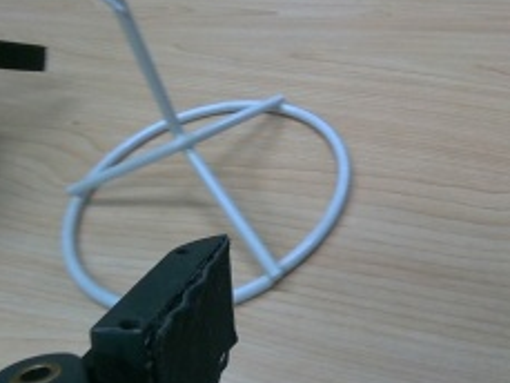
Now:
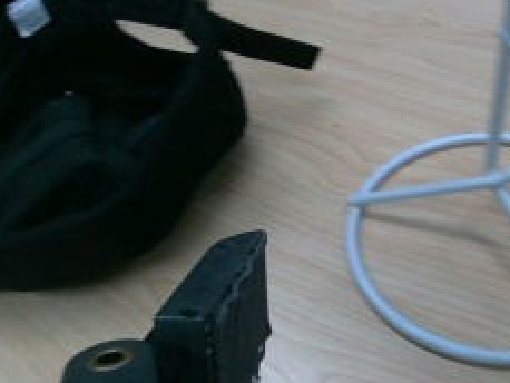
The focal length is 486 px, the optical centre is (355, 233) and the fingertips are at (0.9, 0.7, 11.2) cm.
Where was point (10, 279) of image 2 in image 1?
out of view
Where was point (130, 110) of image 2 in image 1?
out of view
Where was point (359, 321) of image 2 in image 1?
[67, 304]
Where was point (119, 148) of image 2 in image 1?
out of view
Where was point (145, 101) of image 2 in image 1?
out of view
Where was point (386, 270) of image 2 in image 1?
[100, 250]
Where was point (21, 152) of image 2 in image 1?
out of view
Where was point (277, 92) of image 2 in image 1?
[21, 100]
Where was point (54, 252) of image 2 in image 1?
out of view
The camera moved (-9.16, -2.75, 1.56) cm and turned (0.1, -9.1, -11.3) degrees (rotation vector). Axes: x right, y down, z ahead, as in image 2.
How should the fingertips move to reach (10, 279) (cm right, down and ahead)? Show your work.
Same point in image 1: out of view, so can't triangulate
Depth by eye: about 21.3 cm
Right of the camera: about -15.3 cm
Down from the camera: about 2.1 cm
Offset = (right, down, depth) - fingertips = (-15.3, 2.1, 21.3) - (0.9, 0.7, 11.2) = (-16.2, 1.4, 10.1) cm
Between the fingers? no
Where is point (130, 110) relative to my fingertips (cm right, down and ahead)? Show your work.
Same point in image 1: out of view, so can't triangulate
Depth by eye: about 31.0 cm
Right of the camera: about -14.5 cm
Down from the camera: about -7.9 cm
Offset = (right, down, depth) - fingertips = (-14.5, -7.9, 31.0) - (0.9, 0.7, 11.2) = (-15.4, -8.6, 19.8) cm
Between the fingers? no
